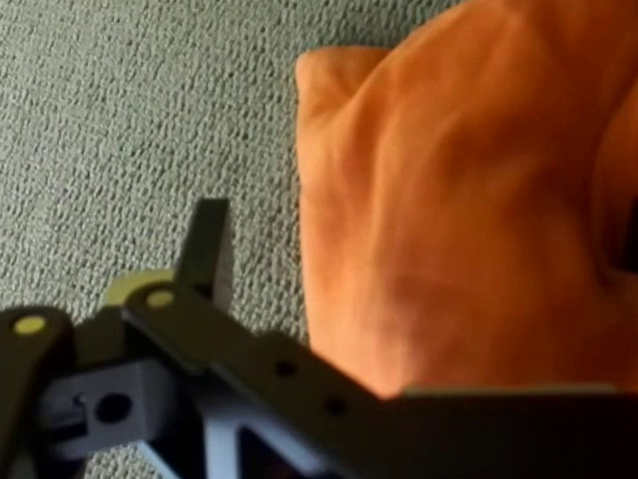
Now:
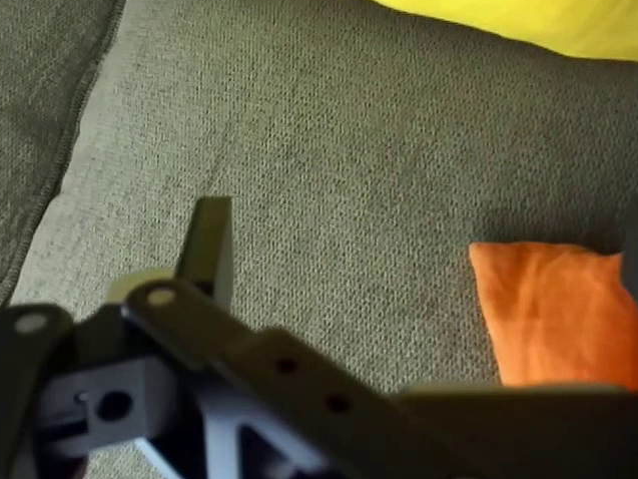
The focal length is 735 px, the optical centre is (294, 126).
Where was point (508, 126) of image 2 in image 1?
out of view
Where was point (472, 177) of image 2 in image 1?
out of view
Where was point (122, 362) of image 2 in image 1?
on the gripper
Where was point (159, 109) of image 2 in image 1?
out of view
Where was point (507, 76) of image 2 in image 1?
out of view
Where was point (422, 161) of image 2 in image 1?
out of view
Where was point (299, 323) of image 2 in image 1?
[16, 217]
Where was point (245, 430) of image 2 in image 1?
on the gripper
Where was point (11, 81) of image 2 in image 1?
out of view
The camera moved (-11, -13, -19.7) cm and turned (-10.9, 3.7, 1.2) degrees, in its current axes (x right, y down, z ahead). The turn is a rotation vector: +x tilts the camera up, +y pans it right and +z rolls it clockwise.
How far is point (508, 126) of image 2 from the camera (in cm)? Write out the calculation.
Same point in image 1: out of view, so can't triangulate
Estimated depth ≈ 43.6 cm
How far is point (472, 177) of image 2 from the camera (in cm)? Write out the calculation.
Same point in image 1: out of view, so can't triangulate
Estimated depth ≈ 42.9 cm
